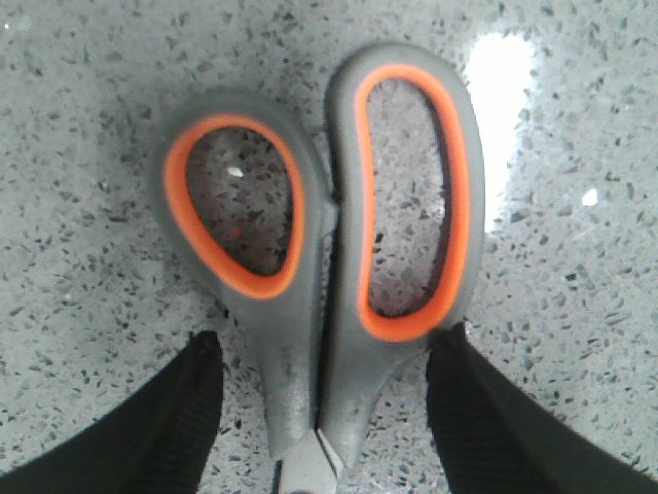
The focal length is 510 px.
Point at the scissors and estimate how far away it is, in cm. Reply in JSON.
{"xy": [327, 364], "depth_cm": 12.9}
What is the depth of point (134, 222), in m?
0.130
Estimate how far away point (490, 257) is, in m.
0.127
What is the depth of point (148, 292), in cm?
13.4
